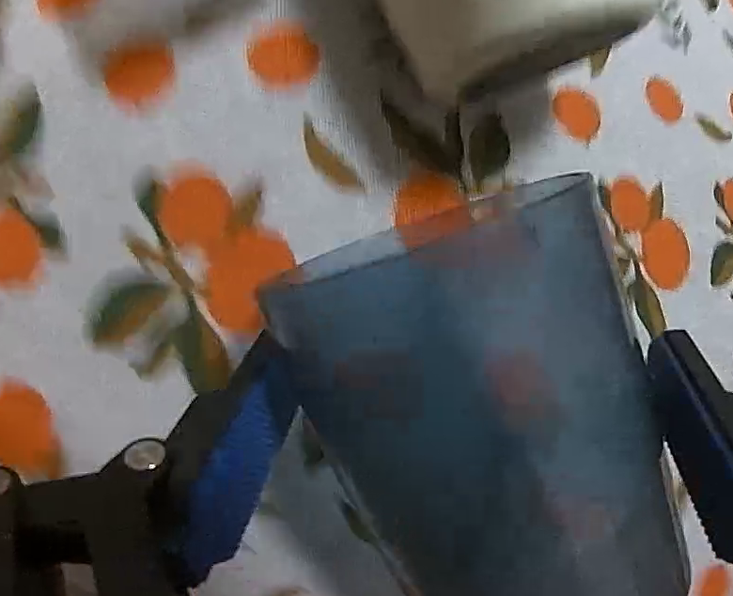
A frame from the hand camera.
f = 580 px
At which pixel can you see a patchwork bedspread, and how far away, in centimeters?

not in view

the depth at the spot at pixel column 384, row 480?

about 9.7 centimetres

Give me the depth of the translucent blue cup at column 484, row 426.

about 8.6 centimetres

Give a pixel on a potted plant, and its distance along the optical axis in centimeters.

no potted plant in this image

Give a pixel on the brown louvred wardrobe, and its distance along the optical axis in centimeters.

can't see any brown louvred wardrobe

